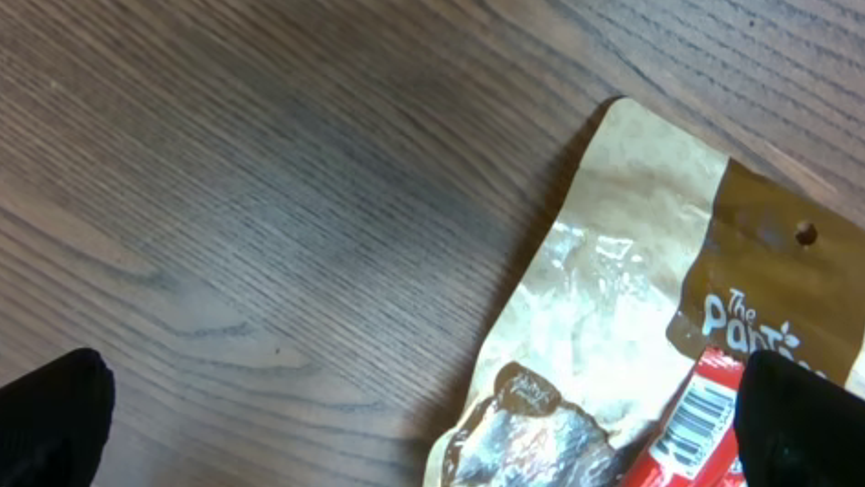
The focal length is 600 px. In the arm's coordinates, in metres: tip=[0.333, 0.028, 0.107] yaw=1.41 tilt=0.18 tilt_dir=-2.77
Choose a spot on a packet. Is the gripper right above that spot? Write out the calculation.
Packet: at (692, 260)
Going straight down, the gripper lands at: (445, 174)
Gap right in the image ≈ 0.079 m
Gap up in the image ≈ -0.021 m
Image right, in the arm's axes = (cos(yaw), sin(yaw)) = (cos(1.41), sin(1.41)) = (0.160, 0.987)
Image up, in the arm's axes = (-sin(yaw), cos(yaw)) = (-0.987, 0.160)
Move = gap right × image right + gap up × image up = 0.079 × (0.160, 0.987) + (-0.021) × (-0.987, 0.160) = (0.033, 0.075) m
Target = tip + move = (0.333, 0.028) + (0.033, 0.075) = (0.366, 0.103) m
Length of the move = √(0.033² + 0.075²) = 0.082 m
Lined up (within 0.02 m)? 0.082 ≥ 0.02, so no
